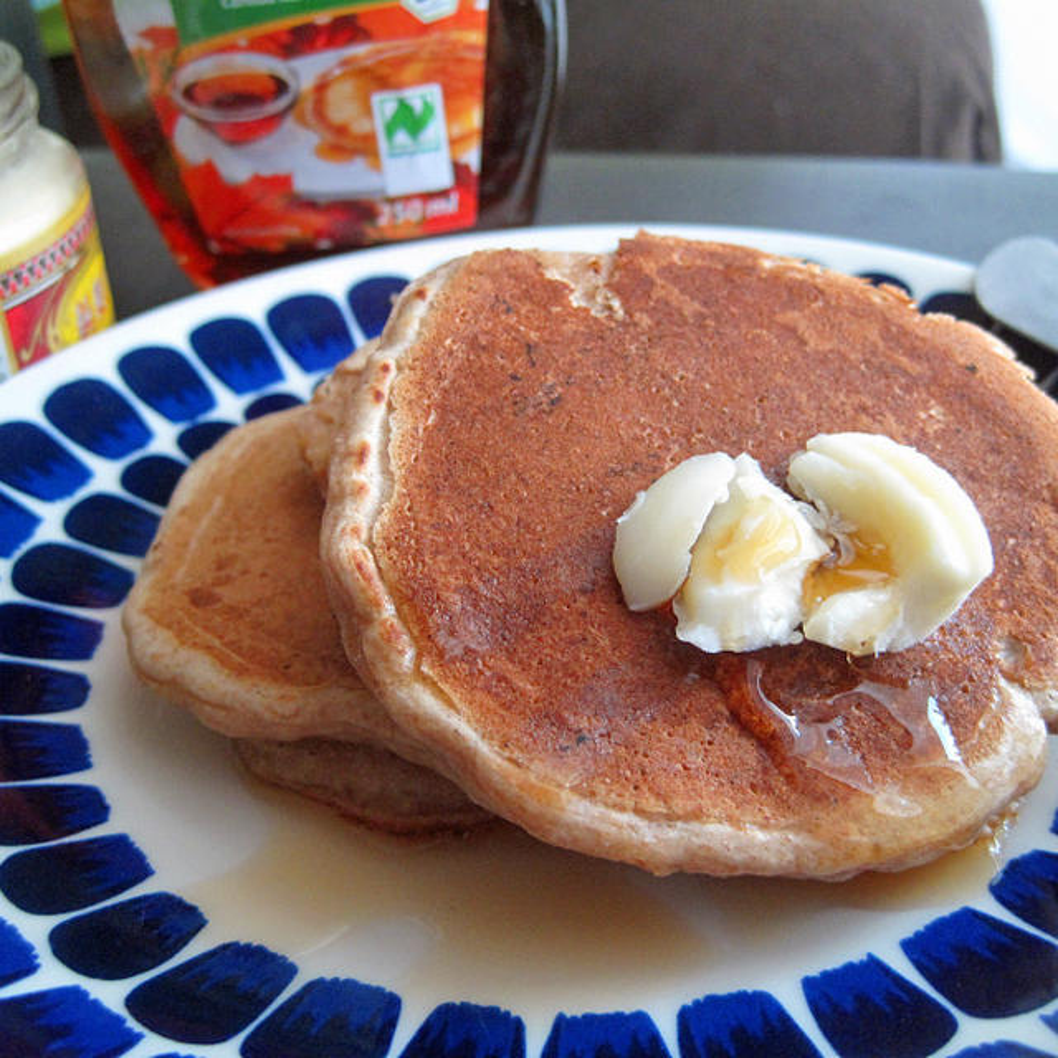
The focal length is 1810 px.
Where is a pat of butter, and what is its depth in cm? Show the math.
Position in the image: (805, 549)
Endpoints: (614, 556), (987, 543)
Apparent size = sqrt((987 - 614)^2 + (556 - 543)^2) = 373 px
True size: about 5.5 cm
Depth = focal length * true size / apparent size = 1810 * 5.5 / 373 = 26.7 cm
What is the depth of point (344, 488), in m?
0.281
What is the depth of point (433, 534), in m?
0.276
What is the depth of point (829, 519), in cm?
27.2
